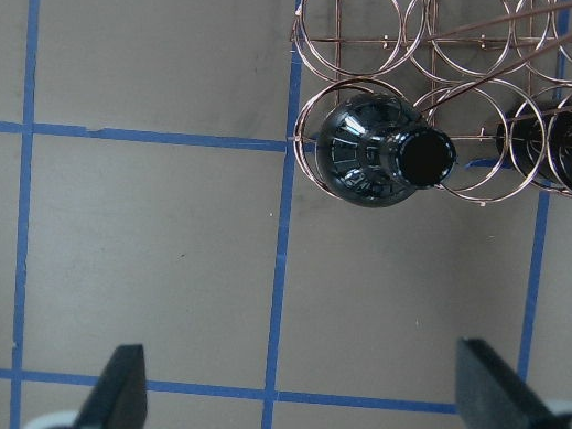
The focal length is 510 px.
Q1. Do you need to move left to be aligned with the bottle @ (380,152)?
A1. No.

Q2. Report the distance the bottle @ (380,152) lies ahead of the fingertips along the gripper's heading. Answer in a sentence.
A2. The axial distance from the jaws to the bottle @ (380,152) is 9.8 centimeters.

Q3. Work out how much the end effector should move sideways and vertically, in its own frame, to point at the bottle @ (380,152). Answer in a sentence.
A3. To center the bottle @ (380,152) on the tool axis, the gripper moves 4.8 centimeters to the right and 5.6 centimeters up.

